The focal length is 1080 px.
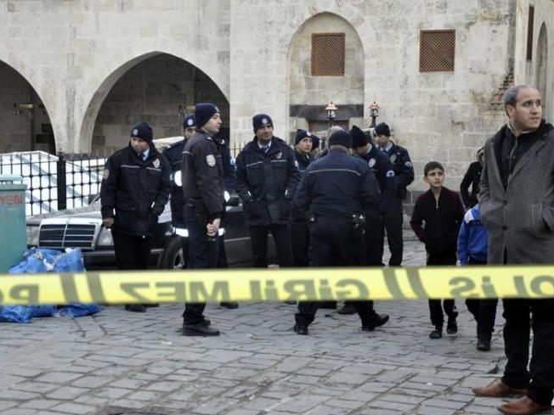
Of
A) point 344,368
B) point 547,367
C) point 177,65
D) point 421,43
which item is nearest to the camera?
point 547,367

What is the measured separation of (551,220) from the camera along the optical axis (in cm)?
615

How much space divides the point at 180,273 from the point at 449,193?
13.8 ft

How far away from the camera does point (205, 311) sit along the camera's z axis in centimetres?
1045

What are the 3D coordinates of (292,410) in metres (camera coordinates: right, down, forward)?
(0.10, 1.23, 6.54)

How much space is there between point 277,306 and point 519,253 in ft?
15.8

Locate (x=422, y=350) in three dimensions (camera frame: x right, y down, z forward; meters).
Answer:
(1.15, 1.14, 8.52)

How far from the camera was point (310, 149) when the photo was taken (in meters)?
12.3

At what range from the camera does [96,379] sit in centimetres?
726

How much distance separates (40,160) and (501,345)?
9315 mm

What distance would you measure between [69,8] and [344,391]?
73.7 ft

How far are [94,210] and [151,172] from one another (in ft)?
7.58

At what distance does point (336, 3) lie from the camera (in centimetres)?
2516

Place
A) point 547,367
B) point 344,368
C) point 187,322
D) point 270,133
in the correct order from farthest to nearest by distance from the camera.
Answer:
point 270,133, point 187,322, point 344,368, point 547,367

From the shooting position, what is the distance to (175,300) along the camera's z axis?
17.5 feet

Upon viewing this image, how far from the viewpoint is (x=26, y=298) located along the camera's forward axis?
517cm

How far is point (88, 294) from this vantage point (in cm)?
524

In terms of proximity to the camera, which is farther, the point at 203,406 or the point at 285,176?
the point at 285,176

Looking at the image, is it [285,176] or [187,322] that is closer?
[187,322]

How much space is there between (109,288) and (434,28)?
20016 millimetres

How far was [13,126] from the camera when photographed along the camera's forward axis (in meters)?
32.8

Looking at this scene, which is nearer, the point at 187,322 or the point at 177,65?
the point at 187,322

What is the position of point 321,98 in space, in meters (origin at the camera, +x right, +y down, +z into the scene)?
(1.08, -2.63, 26.08)
